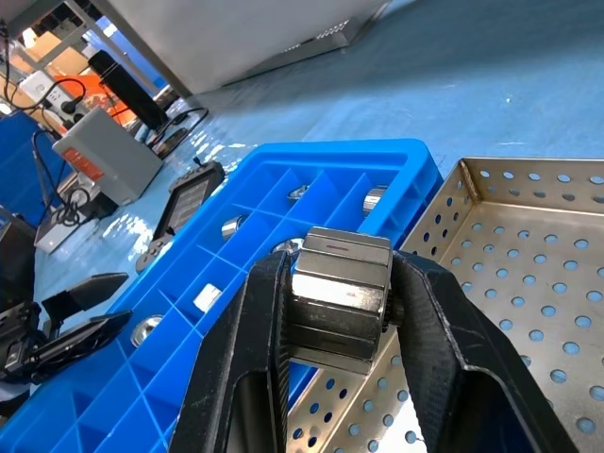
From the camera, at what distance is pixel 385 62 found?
1.583 feet

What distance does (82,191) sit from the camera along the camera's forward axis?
2.632 ft

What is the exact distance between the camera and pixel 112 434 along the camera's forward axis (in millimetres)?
243

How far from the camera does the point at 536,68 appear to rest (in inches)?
11.65

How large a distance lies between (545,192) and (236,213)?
26.1 cm

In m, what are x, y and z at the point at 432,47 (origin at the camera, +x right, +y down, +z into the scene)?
(0.155, -0.210, 0.431)

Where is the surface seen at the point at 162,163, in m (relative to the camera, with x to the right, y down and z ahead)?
(-0.305, -0.143, 0.826)

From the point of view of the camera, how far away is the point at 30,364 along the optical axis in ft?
0.903

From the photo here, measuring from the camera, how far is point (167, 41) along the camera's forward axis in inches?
38.53

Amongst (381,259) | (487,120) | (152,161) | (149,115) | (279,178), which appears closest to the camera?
(381,259)

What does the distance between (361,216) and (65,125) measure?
3.270 ft

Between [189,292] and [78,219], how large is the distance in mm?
730

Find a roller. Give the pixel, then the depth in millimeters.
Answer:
(342,298), 83 millimeters

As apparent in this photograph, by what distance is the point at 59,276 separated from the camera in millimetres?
724

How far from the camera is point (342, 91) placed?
1.652 feet

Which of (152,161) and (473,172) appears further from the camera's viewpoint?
(152,161)

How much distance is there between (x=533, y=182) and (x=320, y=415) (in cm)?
17.3

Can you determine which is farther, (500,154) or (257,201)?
(257,201)
